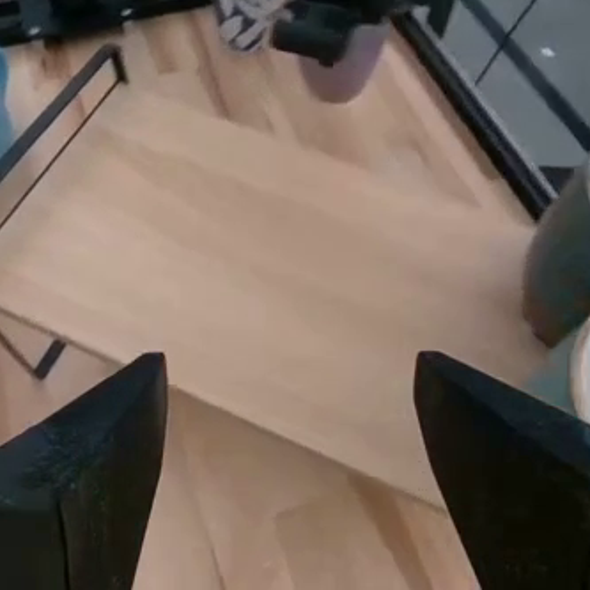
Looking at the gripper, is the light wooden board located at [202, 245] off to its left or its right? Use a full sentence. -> Aligning the TCP with the light wooden board located at [202, 245] requires a shift to the left.
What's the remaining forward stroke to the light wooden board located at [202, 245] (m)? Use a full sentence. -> In the pointing direction, the distance still to close between the jaws and the light wooden board located at [202, 245] is 0.259 m.
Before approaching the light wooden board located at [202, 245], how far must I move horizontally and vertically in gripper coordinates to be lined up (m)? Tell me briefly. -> It's 0.037 m left and 0.057 m down.
